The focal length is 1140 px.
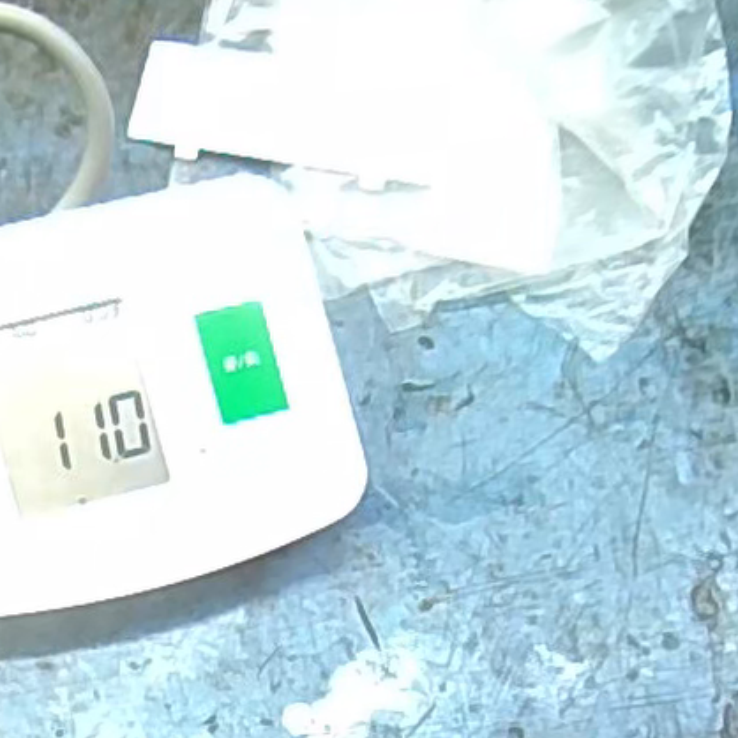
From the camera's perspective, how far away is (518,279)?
39.6cm

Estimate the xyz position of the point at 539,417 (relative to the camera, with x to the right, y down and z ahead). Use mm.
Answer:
(55, 16, 379)

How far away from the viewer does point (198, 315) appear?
32.4cm

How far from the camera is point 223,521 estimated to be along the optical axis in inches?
12.42

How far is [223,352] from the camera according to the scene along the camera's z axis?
0.324 meters

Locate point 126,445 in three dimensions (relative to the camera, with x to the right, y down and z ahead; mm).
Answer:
(-68, 21, 314)

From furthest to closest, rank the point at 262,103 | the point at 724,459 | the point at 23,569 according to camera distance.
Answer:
the point at 262,103, the point at 724,459, the point at 23,569

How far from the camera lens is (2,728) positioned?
1.007 feet

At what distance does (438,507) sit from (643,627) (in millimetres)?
72

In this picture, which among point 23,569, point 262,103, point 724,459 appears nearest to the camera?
point 23,569

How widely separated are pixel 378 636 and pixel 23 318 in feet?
0.452

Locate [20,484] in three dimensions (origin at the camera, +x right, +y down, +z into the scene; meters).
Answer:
(-0.096, 0.031, 0.306)

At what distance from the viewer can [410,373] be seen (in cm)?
38.1

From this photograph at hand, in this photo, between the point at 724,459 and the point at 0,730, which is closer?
the point at 0,730

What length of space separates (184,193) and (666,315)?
0.170 metres

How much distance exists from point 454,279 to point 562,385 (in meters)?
0.050

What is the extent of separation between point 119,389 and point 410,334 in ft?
0.361

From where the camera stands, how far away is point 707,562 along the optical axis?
0.361 m

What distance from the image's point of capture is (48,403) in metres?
0.312

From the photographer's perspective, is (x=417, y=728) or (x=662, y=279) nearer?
(x=417, y=728)

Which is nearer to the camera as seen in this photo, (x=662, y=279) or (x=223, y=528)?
(x=223, y=528)

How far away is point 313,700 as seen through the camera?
0.323 m

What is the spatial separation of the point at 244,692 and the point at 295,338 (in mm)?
104
